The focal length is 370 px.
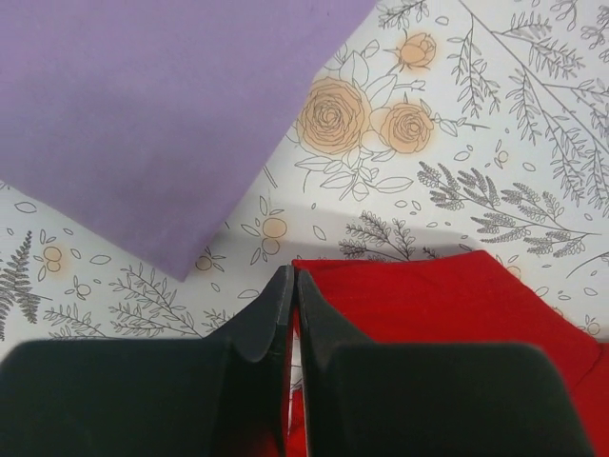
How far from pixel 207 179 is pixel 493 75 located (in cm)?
16.0

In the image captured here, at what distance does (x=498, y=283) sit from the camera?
8.26 inches

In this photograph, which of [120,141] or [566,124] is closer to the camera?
[120,141]

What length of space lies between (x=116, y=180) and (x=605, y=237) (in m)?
0.268

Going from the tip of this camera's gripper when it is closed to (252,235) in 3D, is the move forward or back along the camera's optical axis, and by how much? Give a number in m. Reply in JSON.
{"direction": "forward", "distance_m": 0.050}

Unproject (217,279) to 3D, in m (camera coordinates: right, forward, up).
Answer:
(-0.043, 0.201, -0.026)

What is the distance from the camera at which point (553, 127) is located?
0.203 m

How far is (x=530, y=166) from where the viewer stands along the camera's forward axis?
0.205 meters

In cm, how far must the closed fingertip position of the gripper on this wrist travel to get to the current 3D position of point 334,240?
5.9

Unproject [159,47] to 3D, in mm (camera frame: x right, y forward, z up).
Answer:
(-62, 166, 83)

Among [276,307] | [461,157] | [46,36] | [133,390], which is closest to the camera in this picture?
[133,390]

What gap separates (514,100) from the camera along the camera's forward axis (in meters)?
0.200

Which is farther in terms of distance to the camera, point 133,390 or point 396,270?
point 396,270

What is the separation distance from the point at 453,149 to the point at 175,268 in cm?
16.0

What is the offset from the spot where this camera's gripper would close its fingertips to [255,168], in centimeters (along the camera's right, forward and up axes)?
(-1.8, 2.8, 4.8)

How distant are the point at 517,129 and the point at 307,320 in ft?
0.589

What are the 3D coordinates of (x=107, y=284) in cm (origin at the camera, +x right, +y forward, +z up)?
(-10.1, 19.8, -2.8)

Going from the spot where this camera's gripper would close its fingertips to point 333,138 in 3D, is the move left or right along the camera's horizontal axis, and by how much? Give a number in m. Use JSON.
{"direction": "right", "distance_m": 0.020}

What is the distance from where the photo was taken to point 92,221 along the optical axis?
0.595 ft

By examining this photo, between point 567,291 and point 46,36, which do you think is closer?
point 46,36

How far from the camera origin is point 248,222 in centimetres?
19.8

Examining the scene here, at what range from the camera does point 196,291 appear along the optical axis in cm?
20.1

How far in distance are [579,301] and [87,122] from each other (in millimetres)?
281

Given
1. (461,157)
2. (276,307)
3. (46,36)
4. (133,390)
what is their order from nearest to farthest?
(133,390) → (276,307) → (46,36) → (461,157)

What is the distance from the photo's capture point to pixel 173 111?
0.558 ft

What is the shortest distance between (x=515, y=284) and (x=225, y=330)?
0.621 feet

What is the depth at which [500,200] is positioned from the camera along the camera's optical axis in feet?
0.677
